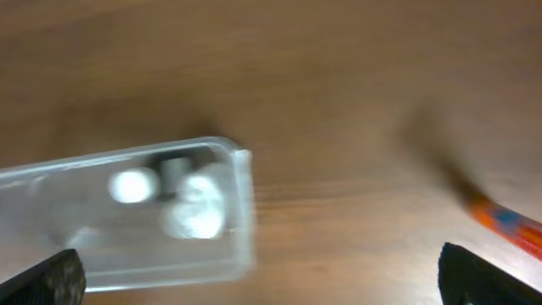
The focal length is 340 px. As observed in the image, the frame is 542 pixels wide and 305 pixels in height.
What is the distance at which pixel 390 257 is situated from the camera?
39.9 centimetres

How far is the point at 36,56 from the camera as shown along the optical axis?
416 millimetres

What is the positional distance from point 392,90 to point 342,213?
14.6 centimetres

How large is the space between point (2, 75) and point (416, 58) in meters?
0.511

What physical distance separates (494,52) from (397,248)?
232 mm

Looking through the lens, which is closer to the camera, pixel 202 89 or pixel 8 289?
pixel 8 289

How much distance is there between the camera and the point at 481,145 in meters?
0.377

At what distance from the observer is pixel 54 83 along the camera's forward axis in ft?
1.367

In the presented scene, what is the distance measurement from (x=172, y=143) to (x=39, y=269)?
342mm

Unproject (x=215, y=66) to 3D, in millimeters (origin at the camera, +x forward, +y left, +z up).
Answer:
(395, 65, 101)

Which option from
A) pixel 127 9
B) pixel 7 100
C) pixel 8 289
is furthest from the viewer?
pixel 7 100

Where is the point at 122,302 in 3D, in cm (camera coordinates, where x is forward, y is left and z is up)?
(43.8, 19.4, -19.5)

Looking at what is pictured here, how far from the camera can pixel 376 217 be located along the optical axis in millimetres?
395

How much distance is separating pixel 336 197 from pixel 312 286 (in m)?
0.110

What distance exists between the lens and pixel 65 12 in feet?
1.335

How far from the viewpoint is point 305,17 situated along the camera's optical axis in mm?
381

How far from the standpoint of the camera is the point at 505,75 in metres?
0.368

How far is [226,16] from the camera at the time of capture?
389 mm

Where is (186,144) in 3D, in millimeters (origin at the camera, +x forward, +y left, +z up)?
(407, 102, 10)

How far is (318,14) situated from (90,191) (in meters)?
0.351

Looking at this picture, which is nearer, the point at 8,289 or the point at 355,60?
the point at 8,289

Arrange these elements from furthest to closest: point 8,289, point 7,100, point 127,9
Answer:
point 7,100 → point 127,9 → point 8,289
